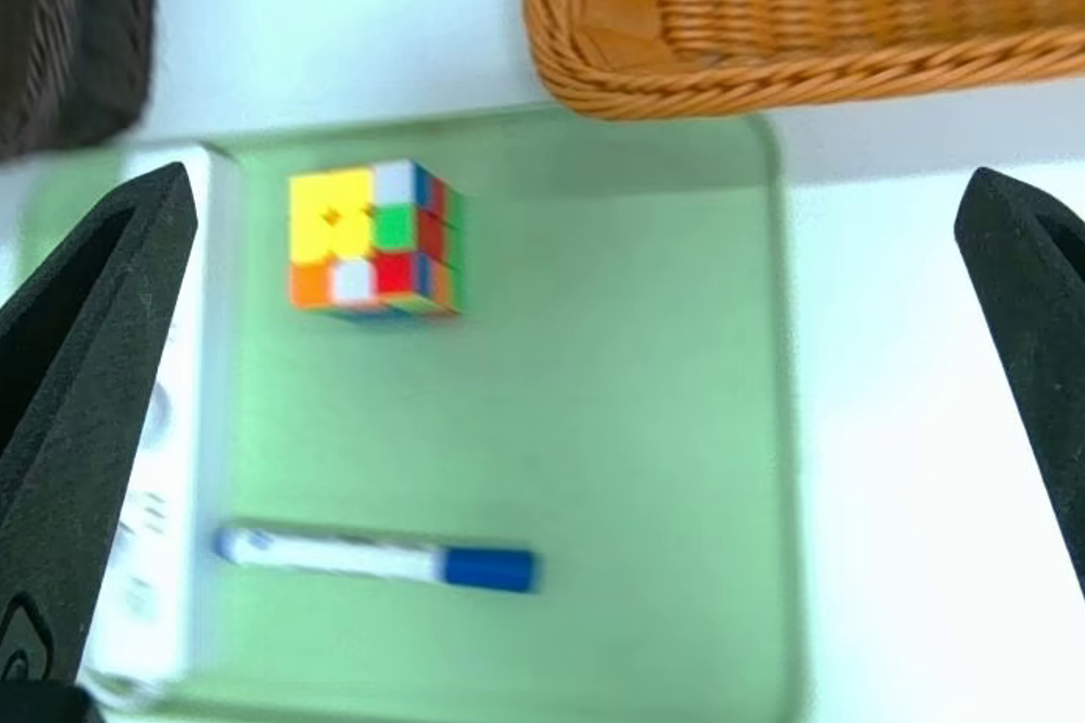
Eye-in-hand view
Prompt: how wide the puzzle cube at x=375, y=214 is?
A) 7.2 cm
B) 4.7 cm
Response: A) 7.2 cm

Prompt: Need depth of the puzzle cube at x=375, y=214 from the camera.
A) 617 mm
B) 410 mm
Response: B) 410 mm

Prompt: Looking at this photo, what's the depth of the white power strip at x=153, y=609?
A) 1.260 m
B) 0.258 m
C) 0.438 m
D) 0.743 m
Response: C) 0.438 m

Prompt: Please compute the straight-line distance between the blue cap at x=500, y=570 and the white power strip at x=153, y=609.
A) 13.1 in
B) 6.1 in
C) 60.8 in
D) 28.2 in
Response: B) 6.1 in

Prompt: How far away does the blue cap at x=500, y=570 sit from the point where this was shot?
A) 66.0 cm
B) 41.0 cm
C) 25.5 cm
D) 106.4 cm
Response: B) 41.0 cm

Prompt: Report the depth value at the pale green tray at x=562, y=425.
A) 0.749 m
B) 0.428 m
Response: B) 0.428 m

